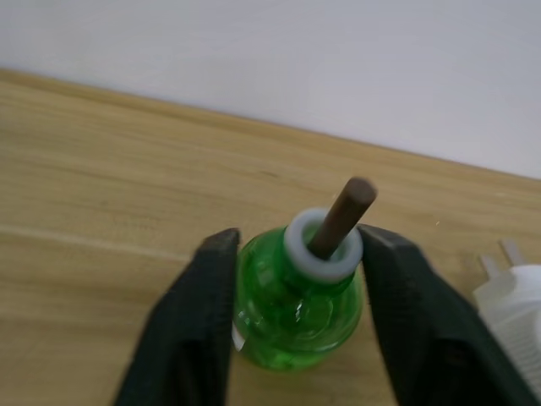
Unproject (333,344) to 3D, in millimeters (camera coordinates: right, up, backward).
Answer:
(19, -44, -100)

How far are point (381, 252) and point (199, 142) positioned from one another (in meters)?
0.14

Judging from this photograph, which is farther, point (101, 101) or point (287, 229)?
point (101, 101)

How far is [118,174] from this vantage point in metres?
0.17

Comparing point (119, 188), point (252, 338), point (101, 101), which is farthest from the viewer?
point (101, 101)

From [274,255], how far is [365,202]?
0.109ft

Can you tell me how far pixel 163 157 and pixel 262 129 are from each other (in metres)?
0.07

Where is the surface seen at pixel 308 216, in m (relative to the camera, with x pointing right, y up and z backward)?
(0.011, -0.004, -0.091)

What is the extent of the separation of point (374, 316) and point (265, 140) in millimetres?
153

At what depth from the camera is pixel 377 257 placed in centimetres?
8.4

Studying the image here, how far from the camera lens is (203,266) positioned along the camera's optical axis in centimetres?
7.5

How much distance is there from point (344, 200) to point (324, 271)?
0.068ft

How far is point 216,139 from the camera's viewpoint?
0.20 metres

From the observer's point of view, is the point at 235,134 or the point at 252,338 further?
the point at 235,134

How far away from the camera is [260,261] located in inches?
3.78

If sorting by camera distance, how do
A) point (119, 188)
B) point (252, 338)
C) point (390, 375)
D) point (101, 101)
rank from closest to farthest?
point (390, 375), point (252, 338), point (119, 188), point (101, 101)

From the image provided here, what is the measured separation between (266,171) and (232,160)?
0.070 ft

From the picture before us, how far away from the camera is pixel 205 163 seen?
18.8 centimetres

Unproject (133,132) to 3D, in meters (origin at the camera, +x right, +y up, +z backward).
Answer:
(-0.080, 0.040, -0.194)

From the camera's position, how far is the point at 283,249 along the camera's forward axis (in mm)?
88

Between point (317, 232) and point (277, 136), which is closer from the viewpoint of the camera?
point (317, 232)

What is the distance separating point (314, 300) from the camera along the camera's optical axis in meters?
0.09

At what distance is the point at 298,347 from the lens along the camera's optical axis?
0.10m
